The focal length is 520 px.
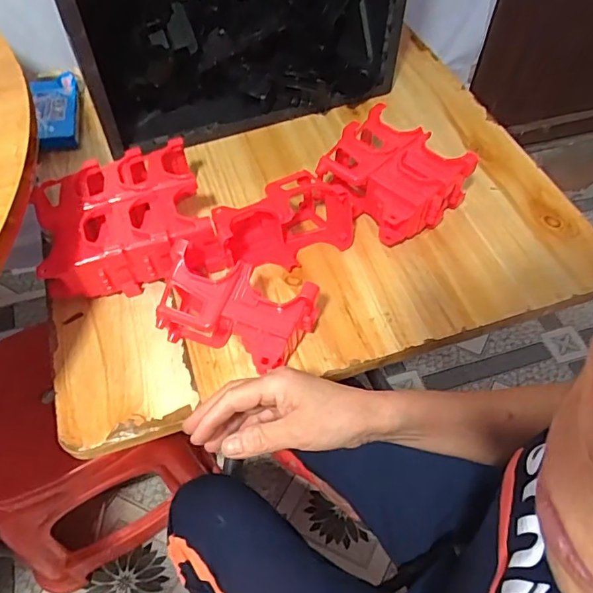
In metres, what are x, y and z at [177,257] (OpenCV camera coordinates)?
(-0.119, -0.038, 0.512)

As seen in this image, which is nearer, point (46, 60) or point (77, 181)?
point (77, 181)

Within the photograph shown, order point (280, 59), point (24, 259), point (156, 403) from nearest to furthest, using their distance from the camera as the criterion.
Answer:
point (156, 403)
point (280, 59)
point (24, 259)

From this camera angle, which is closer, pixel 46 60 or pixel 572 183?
pixel 46 60

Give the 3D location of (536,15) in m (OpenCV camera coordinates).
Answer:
(0.585, -0.685, 1.256)

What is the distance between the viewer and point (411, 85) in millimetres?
825

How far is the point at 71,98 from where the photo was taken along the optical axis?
743 mm

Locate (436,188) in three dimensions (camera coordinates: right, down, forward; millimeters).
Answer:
(159, -123, 585)

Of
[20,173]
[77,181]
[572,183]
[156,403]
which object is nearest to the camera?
[20,173]

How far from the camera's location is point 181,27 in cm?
70.3

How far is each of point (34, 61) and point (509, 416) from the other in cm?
93.3

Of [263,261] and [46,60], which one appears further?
[46,60]

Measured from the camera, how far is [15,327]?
1183 mm

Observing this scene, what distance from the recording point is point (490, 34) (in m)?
1.256

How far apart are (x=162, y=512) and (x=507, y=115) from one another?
1.358m

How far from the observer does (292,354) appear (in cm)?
52.9

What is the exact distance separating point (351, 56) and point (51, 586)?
991mm

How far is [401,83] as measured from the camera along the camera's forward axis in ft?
2.700

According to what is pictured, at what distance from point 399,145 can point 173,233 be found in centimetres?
28.9

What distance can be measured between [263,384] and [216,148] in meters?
0.436

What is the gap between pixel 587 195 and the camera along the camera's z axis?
150.4 cm

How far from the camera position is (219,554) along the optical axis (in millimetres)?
569

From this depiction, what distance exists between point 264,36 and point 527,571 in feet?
2.250
